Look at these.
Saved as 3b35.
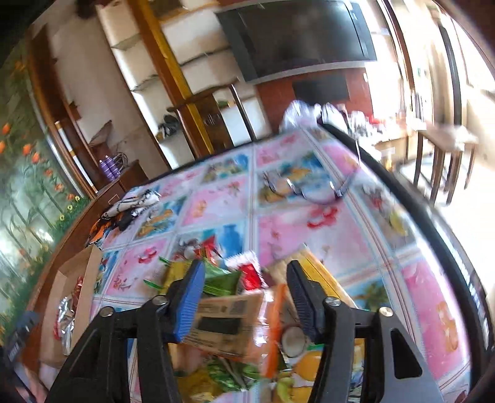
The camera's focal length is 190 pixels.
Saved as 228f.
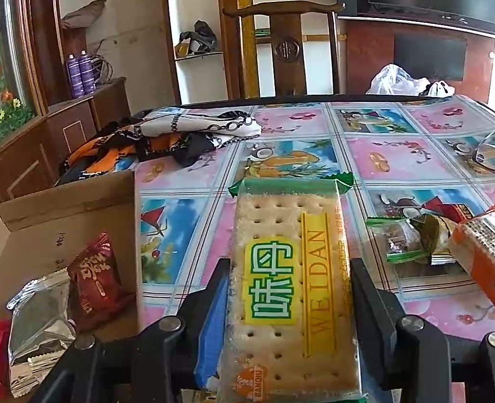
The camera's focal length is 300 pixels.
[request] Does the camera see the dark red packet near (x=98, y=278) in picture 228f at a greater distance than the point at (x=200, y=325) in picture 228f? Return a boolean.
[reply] True
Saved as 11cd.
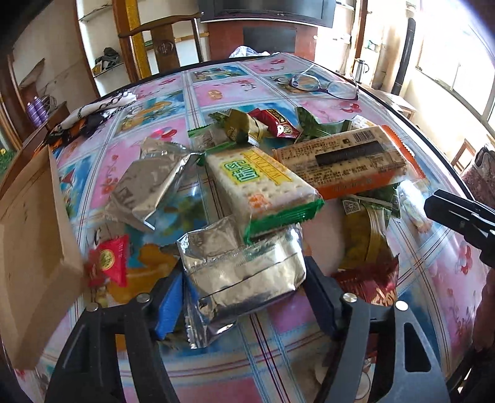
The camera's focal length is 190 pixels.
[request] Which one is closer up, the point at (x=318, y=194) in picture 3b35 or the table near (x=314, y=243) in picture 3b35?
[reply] The table near (x=314, y=243) in picture 3b35
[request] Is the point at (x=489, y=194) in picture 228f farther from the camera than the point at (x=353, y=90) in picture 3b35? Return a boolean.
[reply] False
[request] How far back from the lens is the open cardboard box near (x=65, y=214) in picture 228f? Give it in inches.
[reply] 12.0 inches
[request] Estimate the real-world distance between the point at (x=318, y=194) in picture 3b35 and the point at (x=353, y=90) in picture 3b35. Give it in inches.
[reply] 66.5 inches
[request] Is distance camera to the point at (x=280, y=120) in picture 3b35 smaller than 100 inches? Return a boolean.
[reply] True
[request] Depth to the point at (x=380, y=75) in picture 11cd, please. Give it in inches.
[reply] 61.8 inches
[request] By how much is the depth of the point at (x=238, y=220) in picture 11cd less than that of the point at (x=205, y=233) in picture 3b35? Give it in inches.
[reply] 7.9 inches
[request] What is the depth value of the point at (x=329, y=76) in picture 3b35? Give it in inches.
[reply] 46.1 inches
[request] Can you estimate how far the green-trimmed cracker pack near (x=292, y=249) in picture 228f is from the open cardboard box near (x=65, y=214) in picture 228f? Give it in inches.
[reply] 11.9 inches
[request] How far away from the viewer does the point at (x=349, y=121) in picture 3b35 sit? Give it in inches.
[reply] 48.1 inches
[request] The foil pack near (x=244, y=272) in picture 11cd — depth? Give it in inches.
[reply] 3.6 inches
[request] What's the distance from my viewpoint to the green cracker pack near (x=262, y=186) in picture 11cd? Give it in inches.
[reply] 4.3 inches
